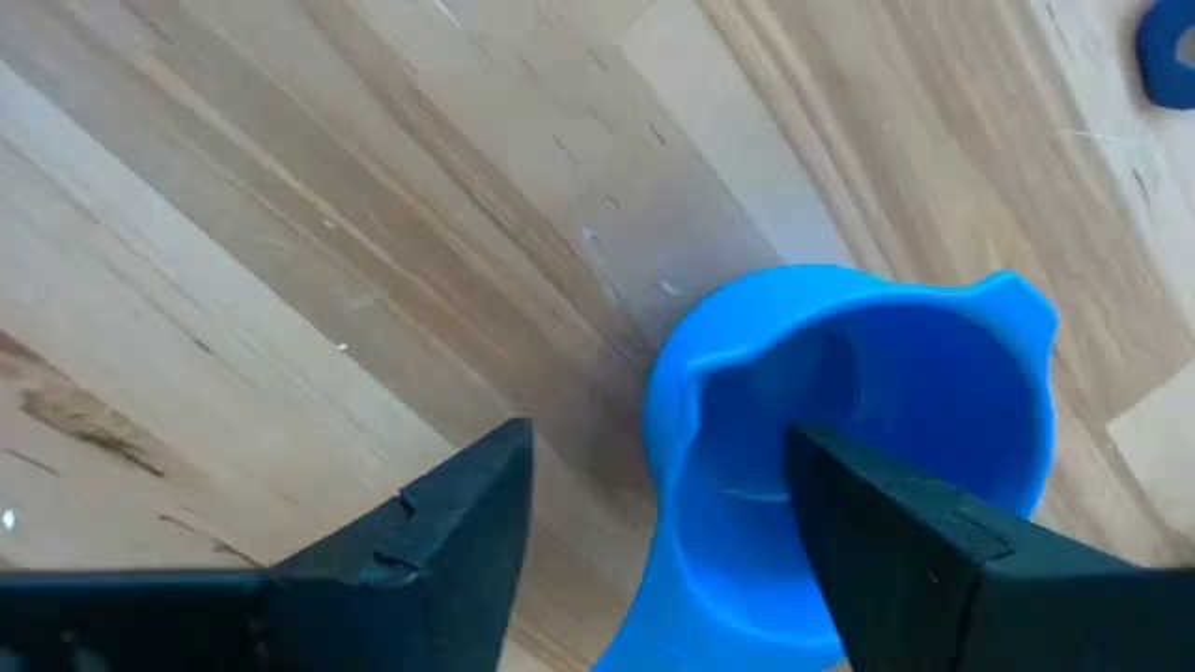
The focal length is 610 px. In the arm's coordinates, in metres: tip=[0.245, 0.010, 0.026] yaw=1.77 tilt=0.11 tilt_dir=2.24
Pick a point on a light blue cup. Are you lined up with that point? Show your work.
Light blue cup: pixel (906, 363)
Where the gripper would land: (641, 375)
Gap right in the image ≈ 0.058 m
Gap up in the image ≈ 0.005 m
Image right, in the arm's axes = (cos(yaw), sin(yaw)) = (cos(1.77), sin(1.77)) = (-0.198, 0.980)
Image up, in the arm's axes = (-sin(yaw), cos(yaw)) = (-0.980, -0.198)
Move = gap right * image right + gap up * image up = 0.058 * (-0.198, 0.980) + 0.005 * (-0.980, -0.198) = (-0.016, 0.056) m
Goal = tip + move = (0.245, 0.010) + (-0.016, 0.056) = (0.229, 0.066) m
Distance to move = sqrt((-0.016)^2 + 0.056^2) = 0.058 m
Lined up (within 0.02 m)? 0.058 >= 0.02, so no
